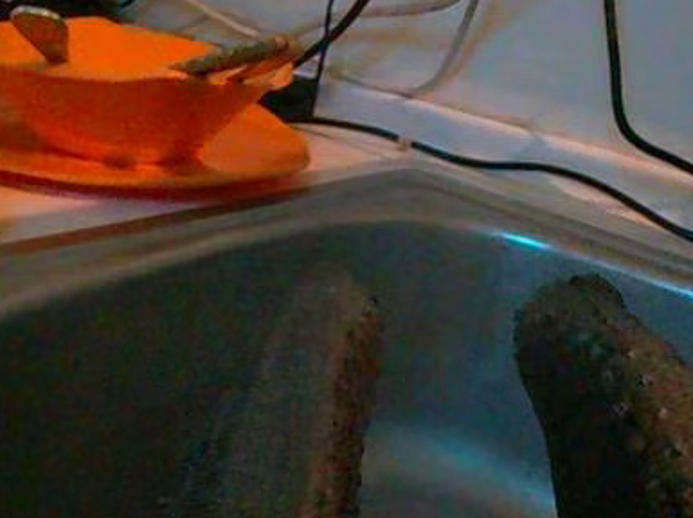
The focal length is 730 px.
From this vantage point, how far off is point (x=627, y=276)?
38.8 cm
Determine whether point (x=283, y=0) is positioned at a distance of less than 150 cm from the camera.
yes
Judging from the image, how far is point (x=213, y=121) from point (x=162, y=196)?
5.3 cm
